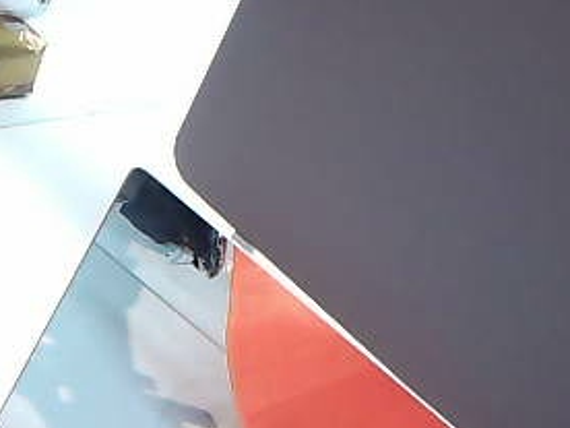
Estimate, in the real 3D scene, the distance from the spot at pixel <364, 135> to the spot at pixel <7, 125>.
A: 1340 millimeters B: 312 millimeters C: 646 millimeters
B
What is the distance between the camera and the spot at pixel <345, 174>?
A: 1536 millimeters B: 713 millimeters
B
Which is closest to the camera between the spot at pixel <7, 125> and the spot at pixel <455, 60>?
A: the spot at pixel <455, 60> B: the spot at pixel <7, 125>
A
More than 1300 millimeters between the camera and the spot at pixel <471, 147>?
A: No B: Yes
A
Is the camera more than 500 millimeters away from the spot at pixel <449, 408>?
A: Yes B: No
A
